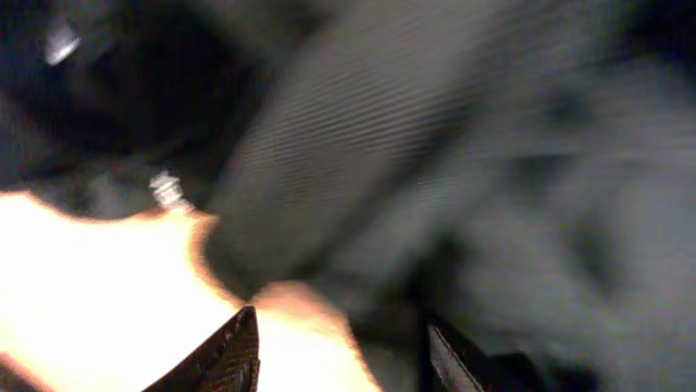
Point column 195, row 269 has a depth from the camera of 7.9 inches.
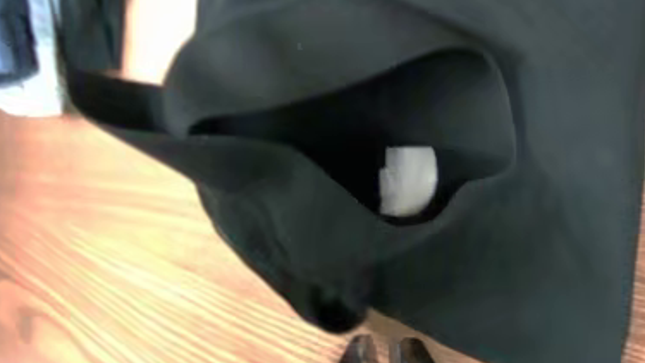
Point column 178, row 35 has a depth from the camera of 17.0 inches.
